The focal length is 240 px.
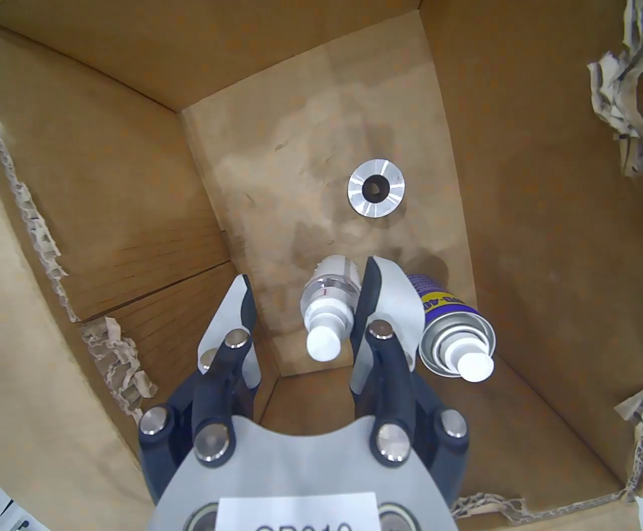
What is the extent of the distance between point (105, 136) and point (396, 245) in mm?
225

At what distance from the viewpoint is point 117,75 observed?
145mm

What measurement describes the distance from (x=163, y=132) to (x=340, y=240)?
17.2cm

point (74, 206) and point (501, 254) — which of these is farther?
point (501, 254)

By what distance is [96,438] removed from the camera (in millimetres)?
108

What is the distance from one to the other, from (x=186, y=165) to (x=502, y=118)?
230 millimetres

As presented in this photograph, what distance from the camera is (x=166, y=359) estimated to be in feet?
0.463

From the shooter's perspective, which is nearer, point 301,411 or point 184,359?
point 184,359

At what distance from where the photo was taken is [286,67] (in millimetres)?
195

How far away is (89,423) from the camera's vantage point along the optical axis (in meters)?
0.106

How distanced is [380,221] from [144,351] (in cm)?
19.4

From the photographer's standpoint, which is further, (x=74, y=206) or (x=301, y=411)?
(x=301, y=411)

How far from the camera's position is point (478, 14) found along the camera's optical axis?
0.111m

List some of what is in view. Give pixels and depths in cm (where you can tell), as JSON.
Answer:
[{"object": "box", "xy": [99, 150], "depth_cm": 13.1}, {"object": "metal cylinder", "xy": [376, 187], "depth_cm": 17.3}, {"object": "blue can", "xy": [452, 328], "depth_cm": 13.5}, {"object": "white spray bottle", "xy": [328, 295]}]

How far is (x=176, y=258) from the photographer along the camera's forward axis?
0.559 feet

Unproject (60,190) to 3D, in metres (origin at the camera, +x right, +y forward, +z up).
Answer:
(-0.119, 0.106, 0.034)

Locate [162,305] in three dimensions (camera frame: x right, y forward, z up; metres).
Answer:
(-0.094, 0.148, -0.026)

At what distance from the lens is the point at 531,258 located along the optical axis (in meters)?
0.134
